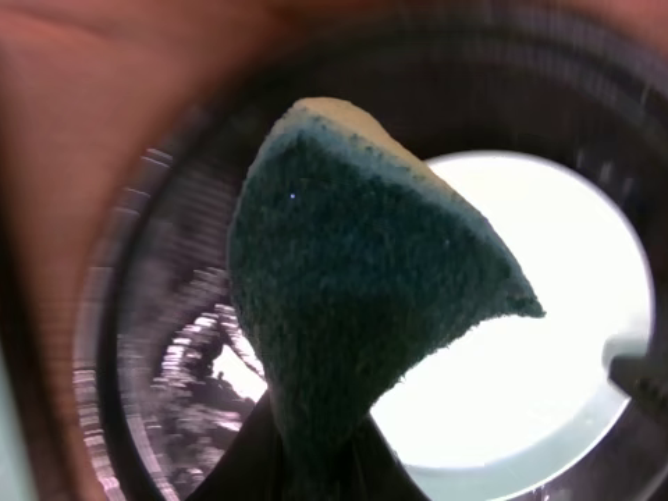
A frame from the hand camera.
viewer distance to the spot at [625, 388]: 9.0 inches.
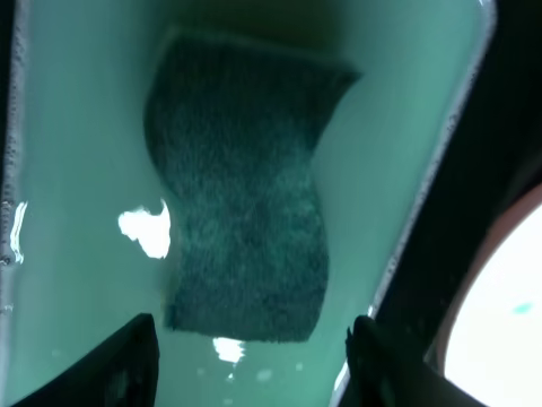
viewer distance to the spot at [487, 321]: 7.8 inches.
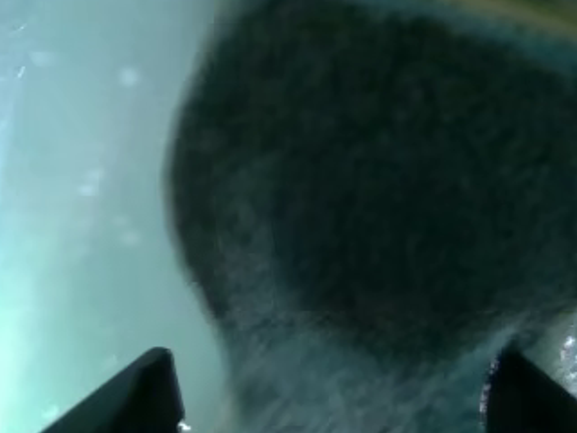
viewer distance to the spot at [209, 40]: 3.3 inches.
